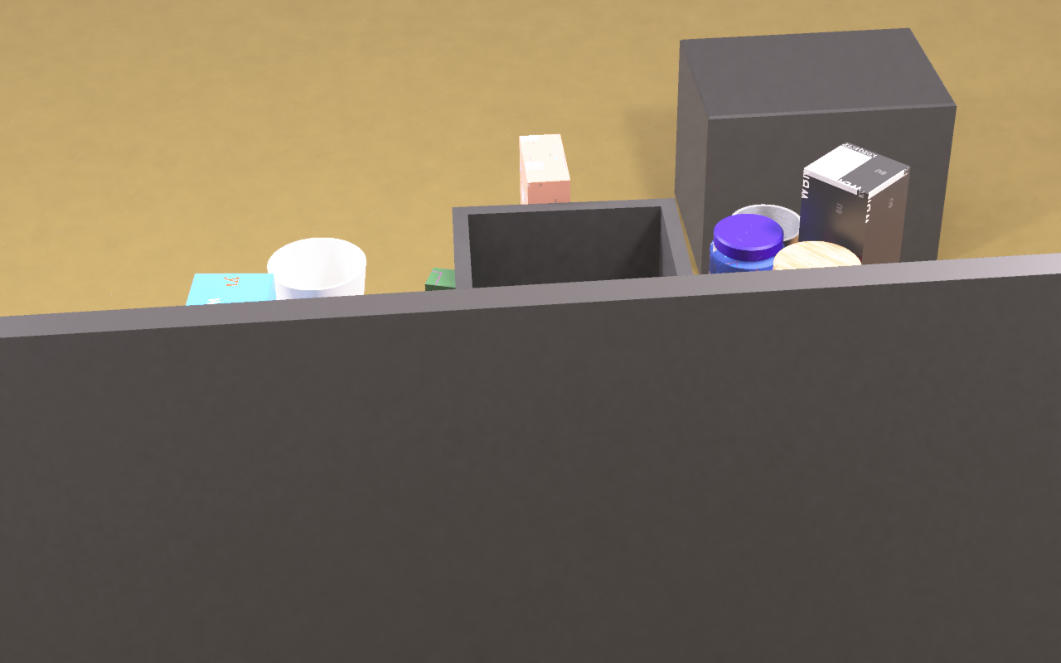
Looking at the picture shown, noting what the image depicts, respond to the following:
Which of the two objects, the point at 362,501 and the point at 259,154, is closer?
the point at 362,501

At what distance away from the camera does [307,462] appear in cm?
101.7

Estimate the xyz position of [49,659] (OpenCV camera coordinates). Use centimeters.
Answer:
(-27.9, 19.0, 108.1)

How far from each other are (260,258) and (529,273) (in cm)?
178.0

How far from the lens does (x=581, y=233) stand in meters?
1.676

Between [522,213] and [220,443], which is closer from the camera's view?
[220,443]

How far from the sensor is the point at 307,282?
1753 mm

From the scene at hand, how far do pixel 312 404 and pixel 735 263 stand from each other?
2.548 ft

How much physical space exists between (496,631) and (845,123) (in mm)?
2207

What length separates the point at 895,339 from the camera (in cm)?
100.6

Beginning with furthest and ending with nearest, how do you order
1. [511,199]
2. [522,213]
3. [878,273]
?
[511,199] > [522,213] > [878,273]

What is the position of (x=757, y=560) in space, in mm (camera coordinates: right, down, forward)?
(132, 134, 1087)

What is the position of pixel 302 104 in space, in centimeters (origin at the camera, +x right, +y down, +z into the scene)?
(-47.8, -47.4, 390.4)

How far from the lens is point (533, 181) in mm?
1664

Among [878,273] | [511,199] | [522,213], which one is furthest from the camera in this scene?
[511,199]

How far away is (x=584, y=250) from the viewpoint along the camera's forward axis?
1.687m

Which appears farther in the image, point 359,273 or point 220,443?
point 359,273

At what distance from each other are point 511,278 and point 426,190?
1926 millimetres

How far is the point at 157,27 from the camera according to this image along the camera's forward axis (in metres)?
4.226

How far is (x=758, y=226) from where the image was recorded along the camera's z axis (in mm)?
1722

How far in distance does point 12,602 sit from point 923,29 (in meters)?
3.426

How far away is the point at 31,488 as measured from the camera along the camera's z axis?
1.010 metres

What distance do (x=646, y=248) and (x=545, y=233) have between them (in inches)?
3.69
